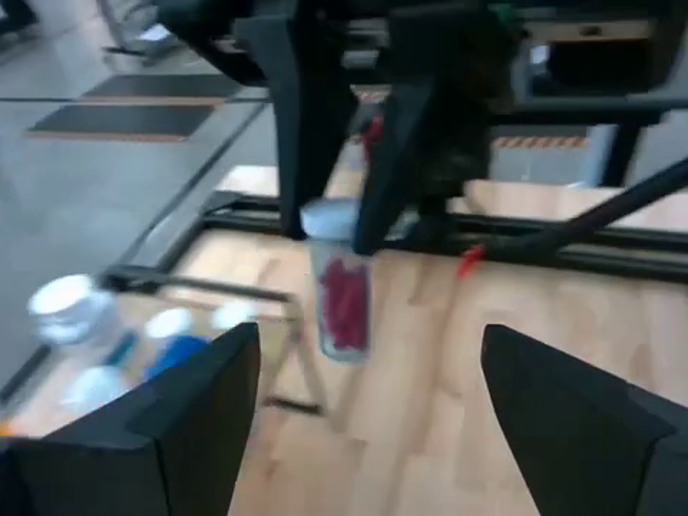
Q: lateral delta fingertips to the pink bottle at (344, 298)
A: 0.5 cm left
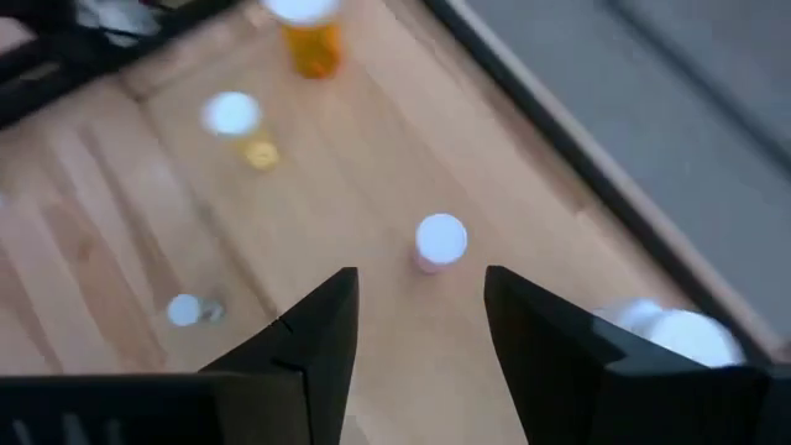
Q: lateral delta fingertips to the pink bottle
A: 1.2 cm right
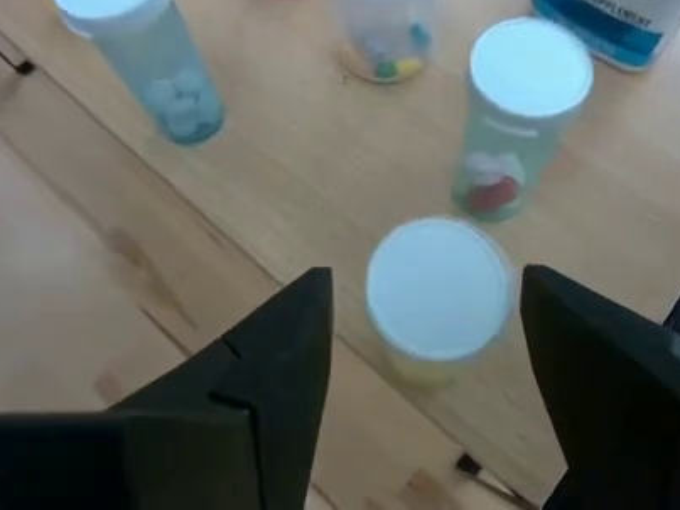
Q: lateral delta fingertips to the white-capped yellowish bottle at (436, 301)
A: 0.2 cm left
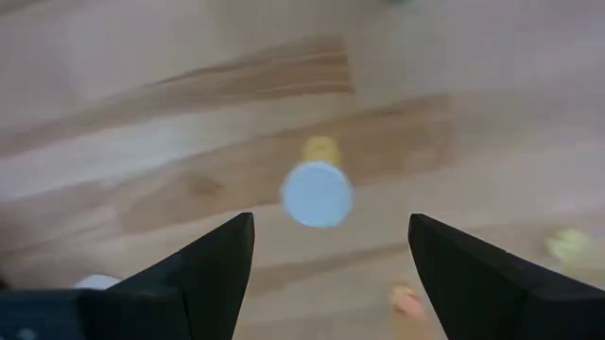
Q: lateral delta fingertips to the white-capped yellow bottle
A: 0.5 cm left
